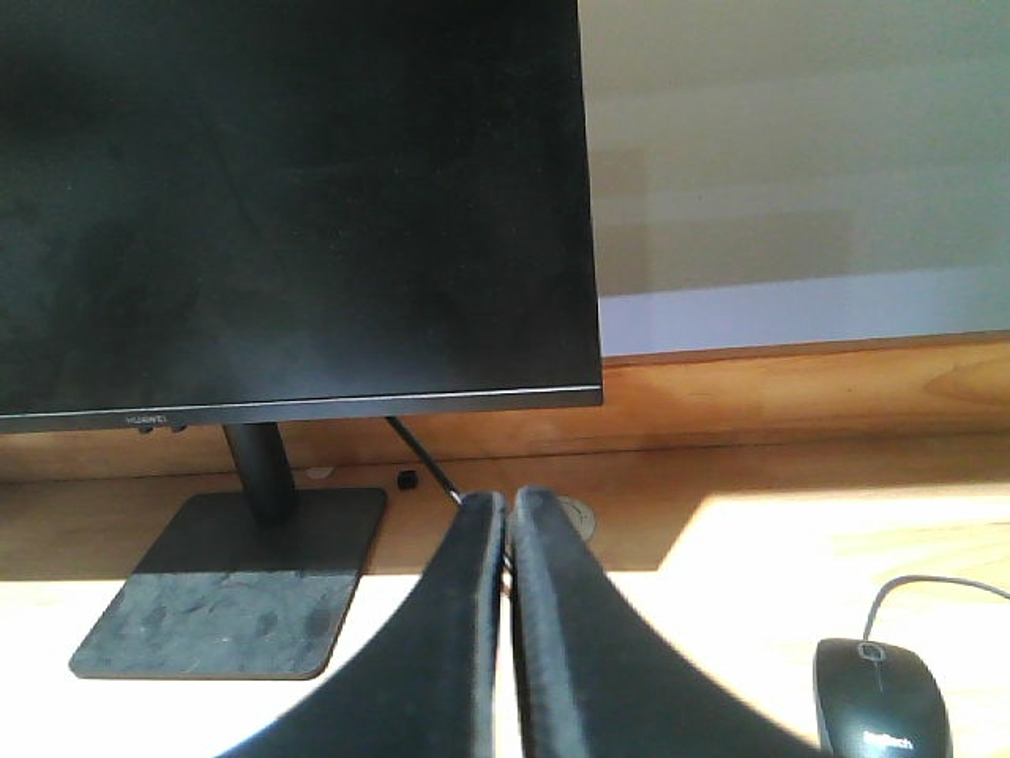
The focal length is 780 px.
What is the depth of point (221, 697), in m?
0.470
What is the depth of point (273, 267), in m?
0.411
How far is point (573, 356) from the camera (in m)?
0.411
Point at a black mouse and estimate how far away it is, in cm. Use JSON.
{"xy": [881, 709], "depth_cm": 37.4}
